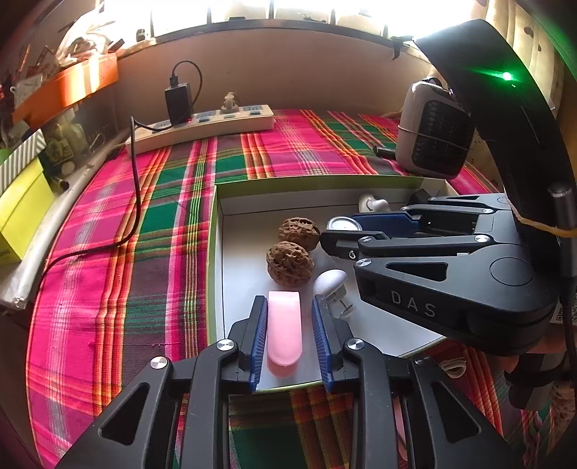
Estimate the distance between the camera and the spot at pixel <289, 378>. Report lengths in cm. No need to be exact. Say it as you would aloud.
Eleven centimetres.

Estimate the distance between the camera and the spot at pixel <256, 100>. Report lengths in cm. No need to be exact. Say it as you would aloud.
Forty-three centimetres.

Estimate the distance between the camera and the spot at pixel <296, 408>. Report lengths in cm. No need to be exact. Say it as you would aloud.
Ten centimetres.

Estimate the distance between the camera and the spot at pixel <344, 404>. Report lengths in cm. No need to be exact. Say it as you would aloud.
Ten centimetres.

Estimate the distance between the camera and the spot at pixel <449, 159>. Report lengths in cm. No need to be exact. Say it as you would aloud.
Twenty-three centimetres.

Estimate the distance between the camera and the spot at pixel <427, 188>. Report lengths in cm. No need to be exact. Say it as you would aloud.
Twenty centimetres.

Estimate the distance that separates the spot at pixel <427, 188> and the spot at pixel <333, 250>. Report lengths in cm. No need to be exact. Say it as you would aloud.
Fourteen centimetres.

